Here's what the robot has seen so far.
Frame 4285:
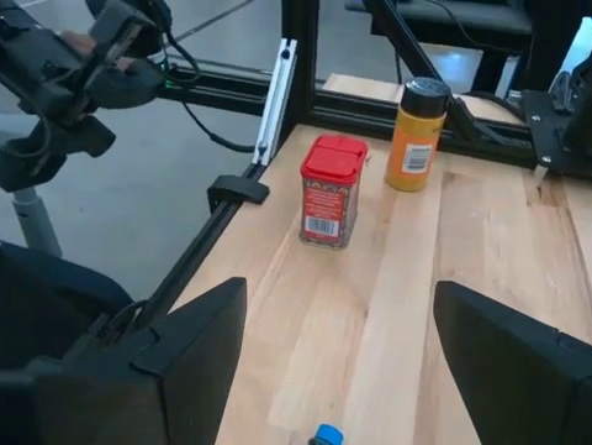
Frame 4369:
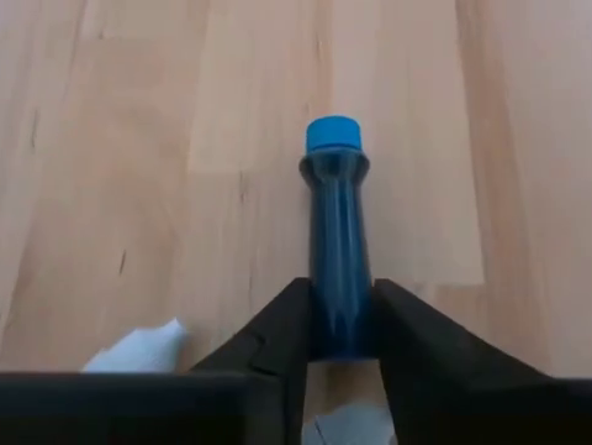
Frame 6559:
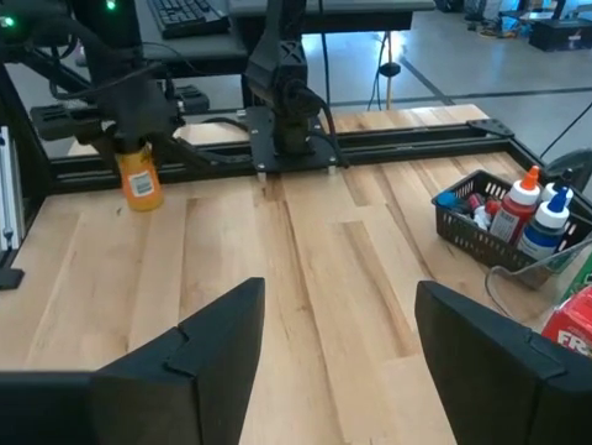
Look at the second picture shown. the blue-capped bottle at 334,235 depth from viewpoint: 0.10 m.
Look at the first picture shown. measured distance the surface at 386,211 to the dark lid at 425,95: 0.12 m.
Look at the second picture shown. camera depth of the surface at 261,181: 0.13 m.
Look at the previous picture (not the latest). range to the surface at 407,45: 0.14 m.
